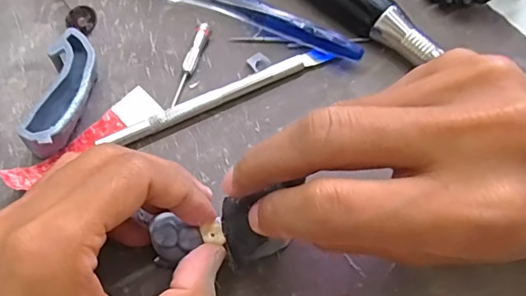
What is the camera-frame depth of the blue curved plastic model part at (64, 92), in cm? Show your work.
Opposite edges: (84, 35), (34, 156)
Real size parallel to the image plane ≈ 6.5 cm
Apparent size = √((84 - 34)² + (156 - 35)²) = 131 px
Focal length ≈ 480 px
Depth = focal length × real size / apparent size = 480 × 6.5 / 131 = 23.8 cm
